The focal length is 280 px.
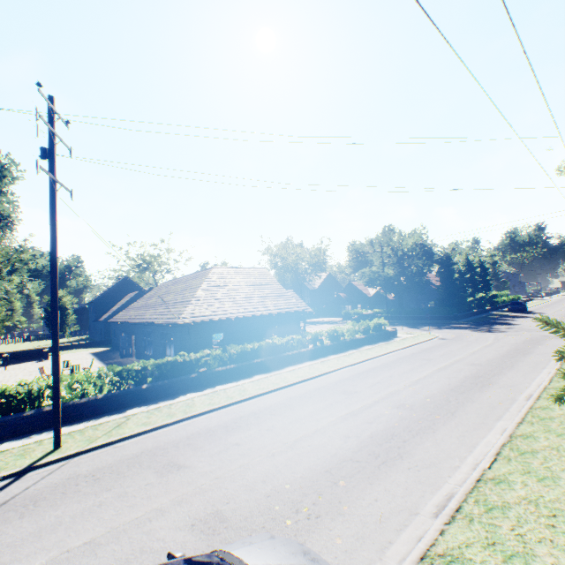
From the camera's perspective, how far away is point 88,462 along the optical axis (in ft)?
27.6

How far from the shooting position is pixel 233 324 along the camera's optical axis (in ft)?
65.9

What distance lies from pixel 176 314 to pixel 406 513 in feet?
55.2

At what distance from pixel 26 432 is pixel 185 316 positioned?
29.4 feet

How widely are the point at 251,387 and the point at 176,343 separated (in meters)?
6.64

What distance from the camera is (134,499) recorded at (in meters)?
6.56

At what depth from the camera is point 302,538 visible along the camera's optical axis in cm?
514

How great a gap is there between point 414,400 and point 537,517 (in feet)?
20.6

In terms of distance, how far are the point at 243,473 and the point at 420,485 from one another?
13.8ft

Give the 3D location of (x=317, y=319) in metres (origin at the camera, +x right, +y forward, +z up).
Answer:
(7.60, 61.53, -7.98)

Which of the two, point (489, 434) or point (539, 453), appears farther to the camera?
point (489, 434)

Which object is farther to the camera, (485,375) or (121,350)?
(121,350)

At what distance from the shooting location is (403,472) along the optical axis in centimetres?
682

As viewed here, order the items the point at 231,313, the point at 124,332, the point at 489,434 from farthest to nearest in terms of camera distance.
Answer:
the point at 124,332, the point at 231,313, the point at 489,434

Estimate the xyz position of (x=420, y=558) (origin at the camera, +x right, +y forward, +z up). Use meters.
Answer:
(2.19, 4.48, -4.38)

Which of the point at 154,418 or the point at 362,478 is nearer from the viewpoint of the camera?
the point at 362,478

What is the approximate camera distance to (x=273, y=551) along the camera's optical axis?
374 centimetres

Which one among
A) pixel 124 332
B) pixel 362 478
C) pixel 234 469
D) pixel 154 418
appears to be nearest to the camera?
pixel 362 478

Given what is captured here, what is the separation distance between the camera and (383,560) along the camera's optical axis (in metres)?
4.62

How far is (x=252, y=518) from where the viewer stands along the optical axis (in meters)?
5.71

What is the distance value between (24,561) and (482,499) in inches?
342

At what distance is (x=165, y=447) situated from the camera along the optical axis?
29.4 feet

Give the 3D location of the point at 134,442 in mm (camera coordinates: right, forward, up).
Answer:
(-4948, 9453, -5362)
